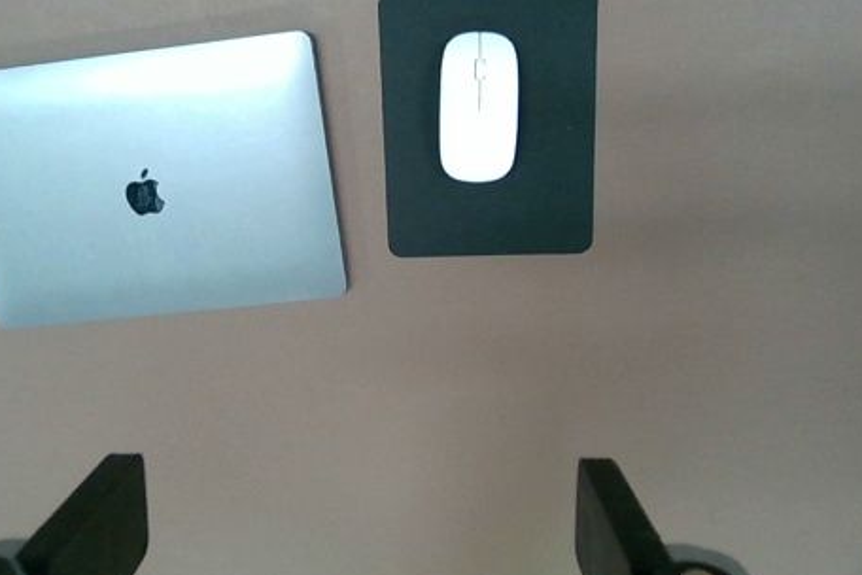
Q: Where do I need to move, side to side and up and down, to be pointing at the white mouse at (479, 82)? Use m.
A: right: 0.063 and up: 0.129
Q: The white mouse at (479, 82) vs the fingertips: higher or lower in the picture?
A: higher
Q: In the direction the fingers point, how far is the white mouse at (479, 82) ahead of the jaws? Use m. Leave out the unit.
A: 0.388
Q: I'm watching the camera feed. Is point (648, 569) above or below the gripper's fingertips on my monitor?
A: below
